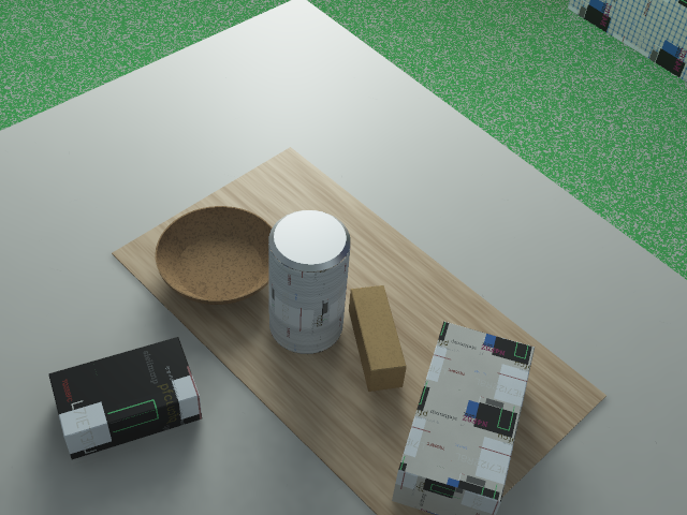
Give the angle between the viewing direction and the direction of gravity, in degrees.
41

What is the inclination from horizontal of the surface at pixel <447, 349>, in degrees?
0

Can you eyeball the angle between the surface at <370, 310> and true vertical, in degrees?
90

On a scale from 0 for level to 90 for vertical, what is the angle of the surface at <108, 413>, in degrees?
0

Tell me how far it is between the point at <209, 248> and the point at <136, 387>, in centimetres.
18.2

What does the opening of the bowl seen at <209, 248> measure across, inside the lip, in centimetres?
11.2

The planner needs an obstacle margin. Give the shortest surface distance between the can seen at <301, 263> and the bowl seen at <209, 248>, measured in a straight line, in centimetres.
1.2

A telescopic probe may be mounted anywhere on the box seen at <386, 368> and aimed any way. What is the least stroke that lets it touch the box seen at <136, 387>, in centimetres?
14.2

